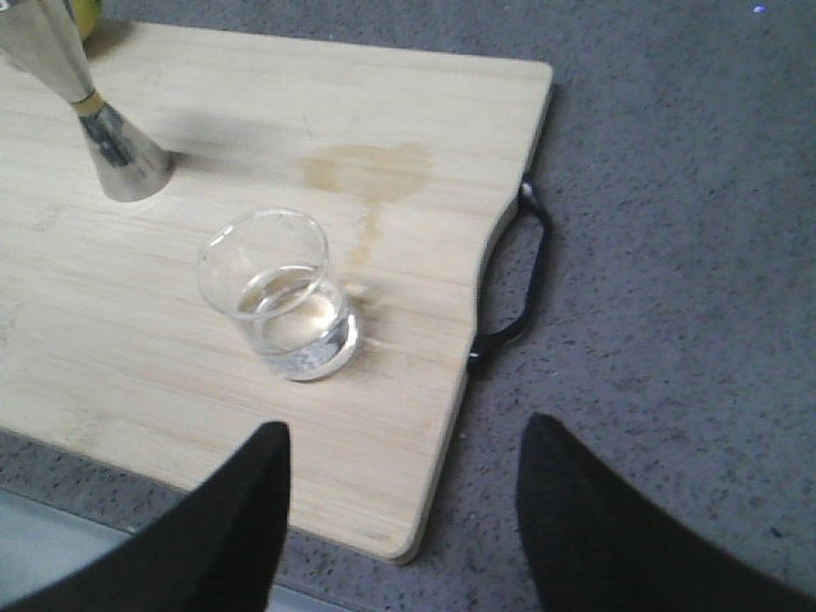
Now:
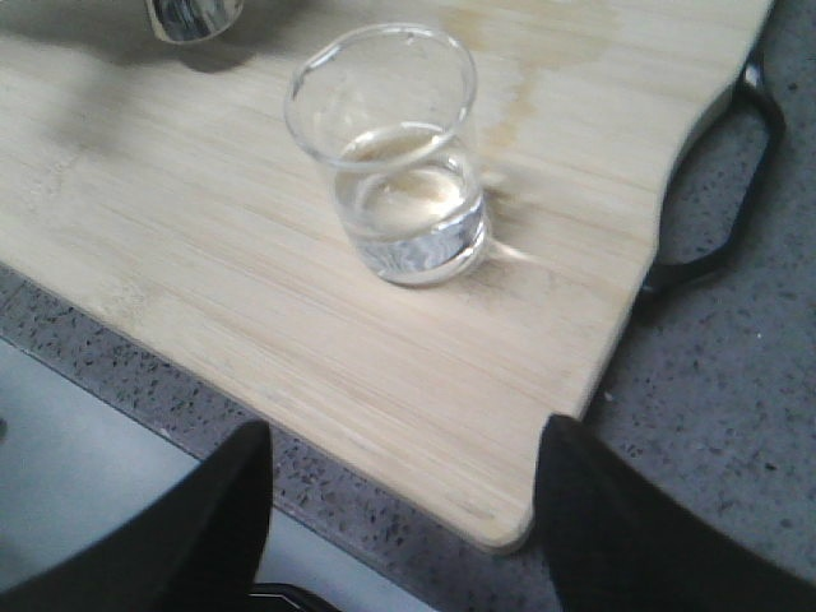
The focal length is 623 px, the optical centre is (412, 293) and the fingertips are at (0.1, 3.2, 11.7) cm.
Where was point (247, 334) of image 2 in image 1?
[188, 440]
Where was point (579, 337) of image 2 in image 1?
[432, 398]
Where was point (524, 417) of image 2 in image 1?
[403, 463]
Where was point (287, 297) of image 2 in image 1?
[215, 405]
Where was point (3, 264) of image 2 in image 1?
out of view
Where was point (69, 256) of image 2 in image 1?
[25, 401]
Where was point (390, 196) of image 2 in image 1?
[282, 318]
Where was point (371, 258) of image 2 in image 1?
[275, 365]
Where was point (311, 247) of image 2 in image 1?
[229, 363]
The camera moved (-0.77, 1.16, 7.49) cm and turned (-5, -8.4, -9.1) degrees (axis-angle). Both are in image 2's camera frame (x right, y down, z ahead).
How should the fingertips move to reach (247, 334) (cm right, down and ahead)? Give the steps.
Match in image 1: (188, 440)
Lens distortion: small
Without the rotation = (188, 440) rotated by (5, 8.4, 9.1) degrees = (274, 351)
Disparity in x = 274 - 247 = 27 px
Pixels from centre = 274 - 412 = -138 px
Depth = (focal length * move right - pixels from centre * move ahead) / disparity = (623 * (-0.77) - (-138) * 7.49) / 27 = (-479.71 - (-1033.62)) / 27 = 553.91 / 27 = 20.5 cm
Right of the camera = (x - centre x) * depth / focal length = (247 - 412) * 20.5 / 623 = -5.4 cm
Down from the camera = (y - centre y) * depth / focal length = (334 - 293) * 20.5 / 623 = 1.3 cm
Offset = (right, down, depth) - fingertips = (-5.4, 1.3, 20.5) - (0.1, 3.2, 11.7) = (-5.5, -1.9, 8.8) cm
Between the fingers? no
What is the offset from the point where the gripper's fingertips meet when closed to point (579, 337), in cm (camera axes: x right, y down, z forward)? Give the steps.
Match in image 1: (432, 398)
Lens distortion: small
Without the rotation = (432, 398) rotated by (5, 8.4, 9.1) degrees = (511, 353)
Disparity in x = 511 - 579 = -68 px
Pixels from centre = 511 - 412 = 99 px
Depth = (focal length * move right - pixels from centre * move ahead) / disparity = (623 * (-0.77) - 99 * 7.49) / (-68) = (-479.71 - 741.51) / (-68) = -1221.22 / (-68) = 18.0 cm
Right of the camera = (x - centre x) * depth / focal length = (579 - 412) * 18.0 / 623 = 4.8 cm
Down from the camera = (y - centre y) * depth / focal length = (337 - 293) * 18.0 / 623 = 1.3 cm
Offset = (right, down, depth) - fingertips = (4.8, 1.3, 18.0) - (0.1, 3.2, 11.7) = (4.7, -1.9, 6.3) cm
Between the fingers? no
